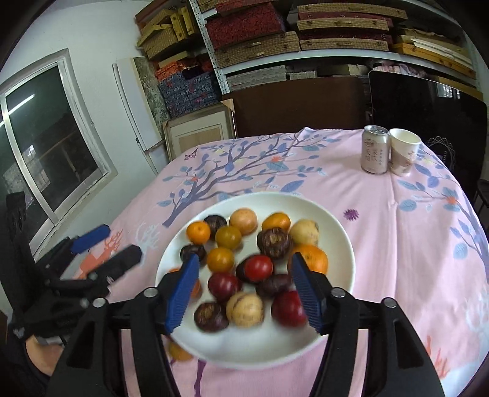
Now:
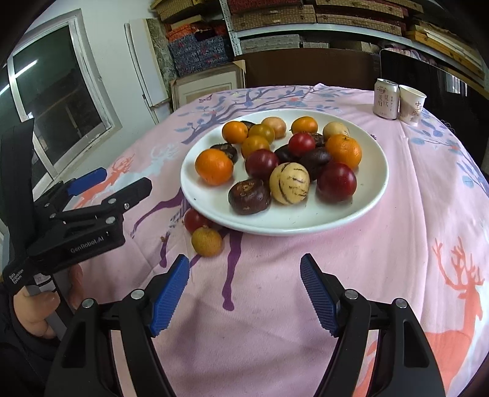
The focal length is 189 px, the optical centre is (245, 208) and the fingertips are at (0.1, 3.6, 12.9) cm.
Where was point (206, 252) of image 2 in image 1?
[179, 360]
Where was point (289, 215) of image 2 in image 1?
[246, 335]
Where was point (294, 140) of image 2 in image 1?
[251, 266]
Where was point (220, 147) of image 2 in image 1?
[192, 248]
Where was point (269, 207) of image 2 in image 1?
[228, 326]
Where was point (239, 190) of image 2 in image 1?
[201, 315]
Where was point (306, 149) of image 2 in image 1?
[262, 276]
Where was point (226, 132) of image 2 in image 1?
[191, 236]
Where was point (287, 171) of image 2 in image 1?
[238, 309]
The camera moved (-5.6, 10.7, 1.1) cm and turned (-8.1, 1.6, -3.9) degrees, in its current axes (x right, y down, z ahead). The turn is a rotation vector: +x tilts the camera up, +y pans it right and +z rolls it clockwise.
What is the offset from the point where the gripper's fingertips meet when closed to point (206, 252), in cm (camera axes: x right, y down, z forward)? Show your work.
Same point in image 1: (179, 360)
Lens distortion: too large to triangulate
Depth ≈ 16.3 cm
Right of the camera ≈ -3.5 cm
Down from the camera ≈ 4.0 cm
Offset = (right, down, depth) - fingertips = (-3.5, 4.0, 16.3) - (0.1, 3.6, 12.9) = (-3.6, 0.4, 3.4) cm
Between the fingers? no
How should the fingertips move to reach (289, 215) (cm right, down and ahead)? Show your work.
Same point in image 1: (246, 335)
Lens distortion: too large to triangulate
Depth ≈ 17.9 cm
Right of the camera = (x - centre x) × depth / focal length = (289 - 245) × 17.9 / 189 = 4.2 cm
Down from the camera = (y - centre y) × depth / focal length = (215 - 208) × 17.9 / 189 = 0.7 cm
Offset = (right, down, depth) - fingertips = (4.2, 0.7, 17.9) - (0.1, 3.6, 12.9) = (4.1, -2.9, 5.0) cm
Between the fingers? no
